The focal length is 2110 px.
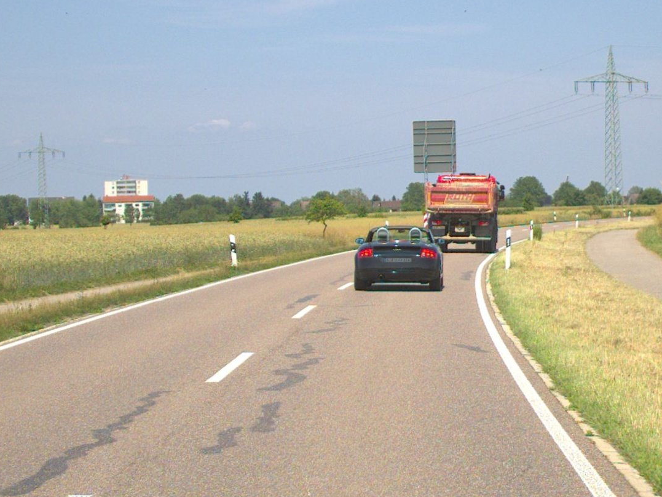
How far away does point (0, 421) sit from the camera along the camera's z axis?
608 inches

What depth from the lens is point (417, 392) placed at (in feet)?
59.6

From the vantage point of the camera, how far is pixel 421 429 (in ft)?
49.8

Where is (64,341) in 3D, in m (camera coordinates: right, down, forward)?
(-3.11, 1.08, 24.71)

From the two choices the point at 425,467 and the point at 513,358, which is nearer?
the point at 425,467

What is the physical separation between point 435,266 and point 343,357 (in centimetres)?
1822

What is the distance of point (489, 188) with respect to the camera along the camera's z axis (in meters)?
78.0

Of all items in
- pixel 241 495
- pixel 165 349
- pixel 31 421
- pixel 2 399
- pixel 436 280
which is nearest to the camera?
pixel 241 495

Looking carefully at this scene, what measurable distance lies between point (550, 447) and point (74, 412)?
4.09 metres

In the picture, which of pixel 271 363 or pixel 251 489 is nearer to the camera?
pixel 251 489

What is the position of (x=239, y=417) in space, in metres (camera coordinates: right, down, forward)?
(-0.69, 1.26, 15.80)

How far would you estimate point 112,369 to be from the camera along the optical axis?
2070cm

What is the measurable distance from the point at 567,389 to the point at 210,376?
3.38 metres

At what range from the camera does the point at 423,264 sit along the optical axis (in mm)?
40687

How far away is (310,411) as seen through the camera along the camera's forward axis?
16.5 m

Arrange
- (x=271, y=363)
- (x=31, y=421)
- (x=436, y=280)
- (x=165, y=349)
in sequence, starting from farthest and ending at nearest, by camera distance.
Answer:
(x=436, y=280), (x=165, y=349), (x=271, y=363), (x=31, y=421)

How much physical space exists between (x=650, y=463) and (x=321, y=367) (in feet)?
27.6

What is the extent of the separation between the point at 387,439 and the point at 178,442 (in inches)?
56.1

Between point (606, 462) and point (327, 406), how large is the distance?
13.2ft

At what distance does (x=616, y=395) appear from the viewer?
56.1 ft

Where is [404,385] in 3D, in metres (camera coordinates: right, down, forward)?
(0.66, 1.22, 18.99)

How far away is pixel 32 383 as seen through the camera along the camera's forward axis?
18767mm

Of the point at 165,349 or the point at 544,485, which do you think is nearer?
the point at 544,485
